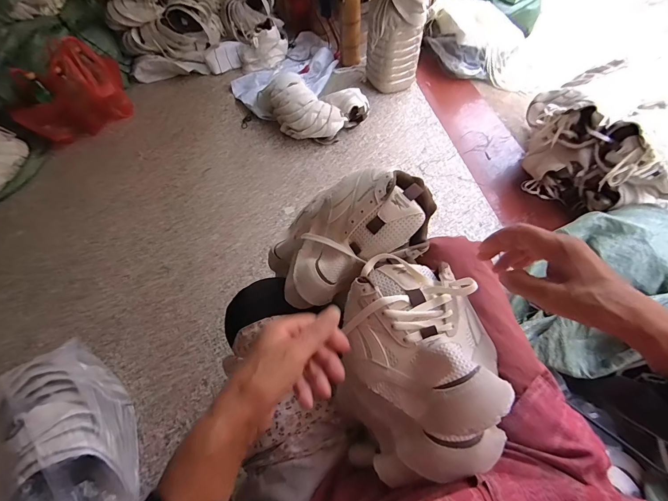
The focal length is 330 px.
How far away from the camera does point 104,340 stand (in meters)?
0.862

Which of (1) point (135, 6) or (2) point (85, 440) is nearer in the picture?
(2) point (85, 440)

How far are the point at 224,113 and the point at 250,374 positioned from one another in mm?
1363

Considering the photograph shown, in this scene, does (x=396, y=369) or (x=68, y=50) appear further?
(x=68, y=50)

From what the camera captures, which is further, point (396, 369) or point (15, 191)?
point (15, 191)

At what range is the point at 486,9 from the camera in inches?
57.18

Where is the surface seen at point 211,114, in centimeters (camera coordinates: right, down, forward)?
(-51.9, -57.2, 138.1)

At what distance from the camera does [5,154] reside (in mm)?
1176

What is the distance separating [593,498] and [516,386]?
0.169 meters

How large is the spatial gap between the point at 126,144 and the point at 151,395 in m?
0.965

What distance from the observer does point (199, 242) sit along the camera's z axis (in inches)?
40.89

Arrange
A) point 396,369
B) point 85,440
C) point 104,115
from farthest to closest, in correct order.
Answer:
point 104,115 → point 85,440 → point 396,369

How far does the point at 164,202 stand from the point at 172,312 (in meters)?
0.413

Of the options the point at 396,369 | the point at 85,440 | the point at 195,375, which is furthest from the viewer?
the point at 195,375

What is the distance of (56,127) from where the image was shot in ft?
3.961

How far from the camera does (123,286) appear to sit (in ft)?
3.113

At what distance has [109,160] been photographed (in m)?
1.205

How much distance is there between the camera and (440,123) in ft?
4.151

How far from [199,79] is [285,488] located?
1670 mm

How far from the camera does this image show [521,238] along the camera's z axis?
0.326m

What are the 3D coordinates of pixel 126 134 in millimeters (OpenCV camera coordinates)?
(-829, -461, 1298)

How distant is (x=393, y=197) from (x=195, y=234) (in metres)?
0.835

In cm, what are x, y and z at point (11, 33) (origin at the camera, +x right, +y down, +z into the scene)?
(-122.2, -82.0, 122.9)
